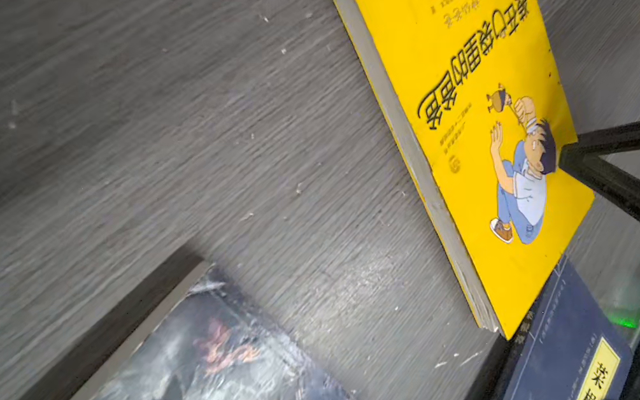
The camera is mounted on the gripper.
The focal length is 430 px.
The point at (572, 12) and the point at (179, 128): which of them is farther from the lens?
The point at (572, 12).

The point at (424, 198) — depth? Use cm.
Approximately 23.4 centimetres.

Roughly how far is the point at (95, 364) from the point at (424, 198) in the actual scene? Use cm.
Approximately 16.4 centimetres.

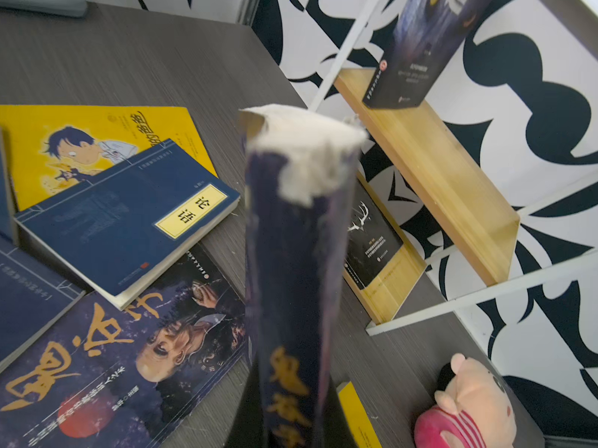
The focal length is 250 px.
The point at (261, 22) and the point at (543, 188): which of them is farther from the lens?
The point at (261, 22).

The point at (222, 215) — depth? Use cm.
Approximately 33.9 centimetres.

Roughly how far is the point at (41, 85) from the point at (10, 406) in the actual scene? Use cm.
Approximately 35.2 centimetres.

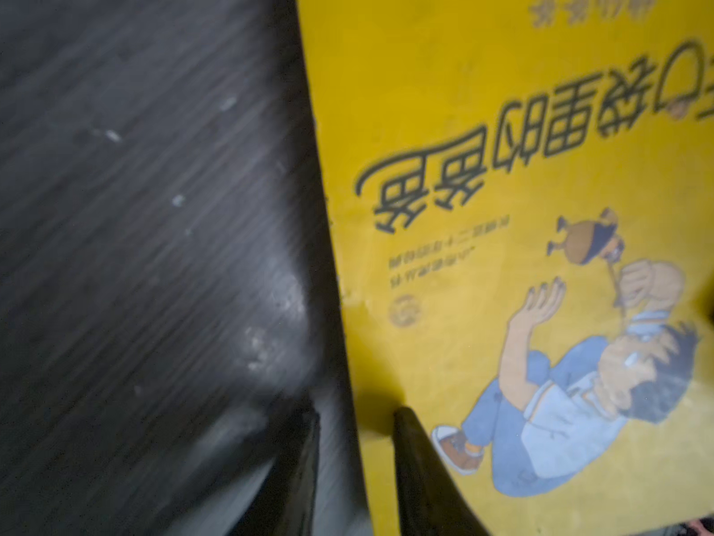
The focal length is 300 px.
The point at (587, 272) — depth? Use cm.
Approximately 9.3 centimetres.

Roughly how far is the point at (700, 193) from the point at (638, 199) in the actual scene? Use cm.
Approximately 2.2 centimetres.

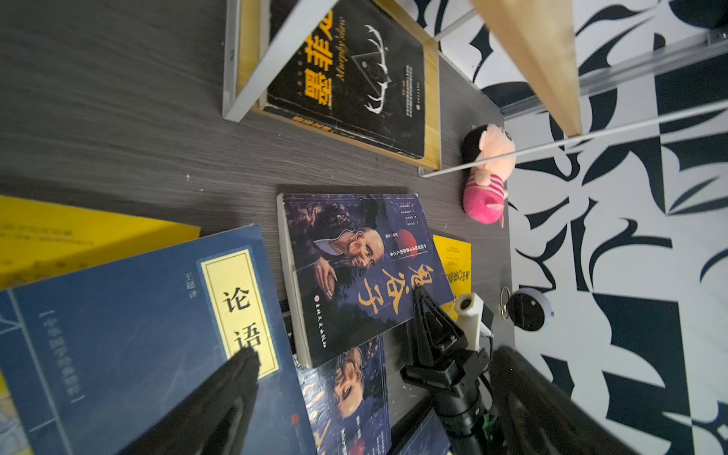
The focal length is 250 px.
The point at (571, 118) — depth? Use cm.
Approximately 23.0 centimetres.

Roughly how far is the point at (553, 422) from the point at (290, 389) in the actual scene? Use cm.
Approximately 19.3 centimetres.

